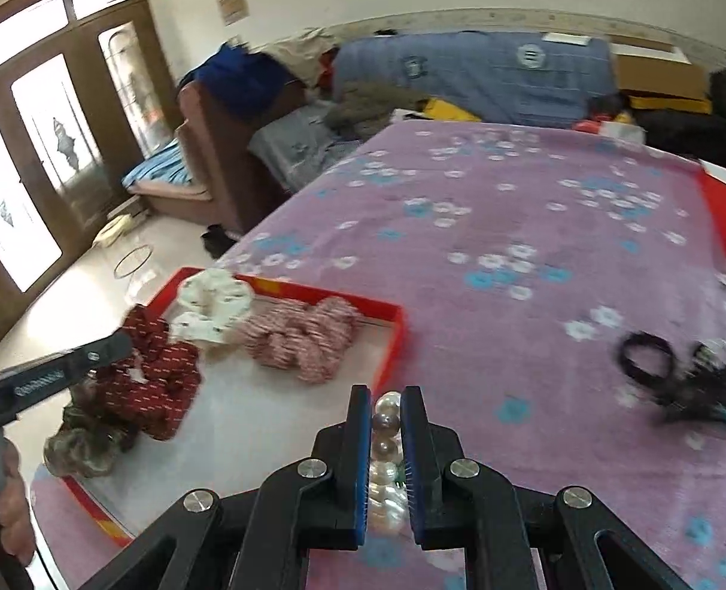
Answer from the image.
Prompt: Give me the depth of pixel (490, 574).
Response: approximately 4.5 cm

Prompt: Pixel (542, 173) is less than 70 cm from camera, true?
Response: yes

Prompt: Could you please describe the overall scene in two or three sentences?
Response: A black gripper is positioned over a table covered with a purple cloth patterned with white and blue flowers, and a shallow red-edged box holding bunched fabric items sits on the left. Behind the table are a brown armchair and a blue-covered sofa with clothes and boxes piled on them. Glass-paned doors let in light on the left side of the room.

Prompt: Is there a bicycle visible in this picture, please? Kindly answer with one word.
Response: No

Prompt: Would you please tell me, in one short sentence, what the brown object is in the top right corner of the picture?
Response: It is a cardboard box.

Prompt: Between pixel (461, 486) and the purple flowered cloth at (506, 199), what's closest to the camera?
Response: pixel (461, 486)

